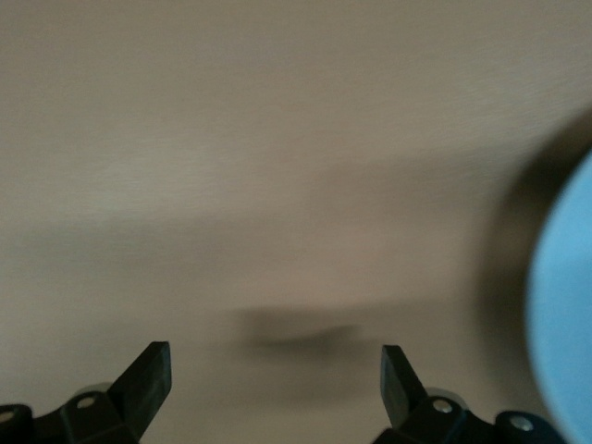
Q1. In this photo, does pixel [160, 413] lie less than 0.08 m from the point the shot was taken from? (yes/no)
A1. No.

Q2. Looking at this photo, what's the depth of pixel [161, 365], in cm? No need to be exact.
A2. Estimated at 14 cm.

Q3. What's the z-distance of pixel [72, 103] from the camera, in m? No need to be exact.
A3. The camera is 0.18 m from pixel [72, 103].

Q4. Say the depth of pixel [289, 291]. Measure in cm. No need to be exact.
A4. 18 cm from the camera.

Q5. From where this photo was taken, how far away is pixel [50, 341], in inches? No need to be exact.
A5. Pixel [50, 341] sits about 8 in away.

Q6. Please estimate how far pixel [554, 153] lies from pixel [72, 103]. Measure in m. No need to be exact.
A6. About 0.23 m apart.

